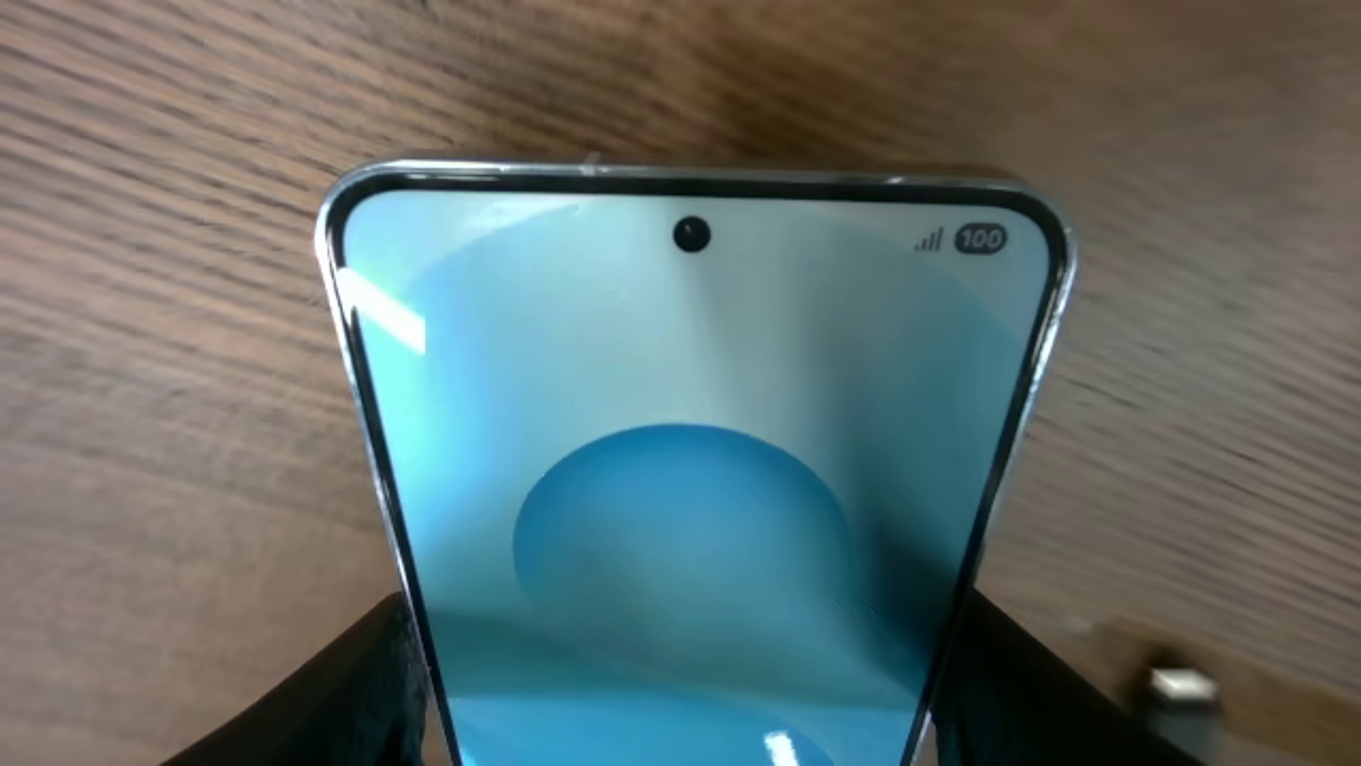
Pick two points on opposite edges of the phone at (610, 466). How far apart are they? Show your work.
True span ≈ 6.5 cm
Edges: (370, 460), (999, 478)
Span in the image = √((999 - 370)² + (478 - 460)²) = 629 px
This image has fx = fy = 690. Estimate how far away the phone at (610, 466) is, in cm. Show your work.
Depth = focal length × true span / span in the image = 690 × 6.5 / 629 = 7.1 cm
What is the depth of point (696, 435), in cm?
7.0
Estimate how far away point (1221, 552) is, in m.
0.112
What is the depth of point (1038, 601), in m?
0.116
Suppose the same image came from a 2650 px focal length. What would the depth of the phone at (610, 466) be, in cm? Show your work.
Depth = focal length × true span / span in the image = 2650 × 6.5 / 629 = 27.4 cm
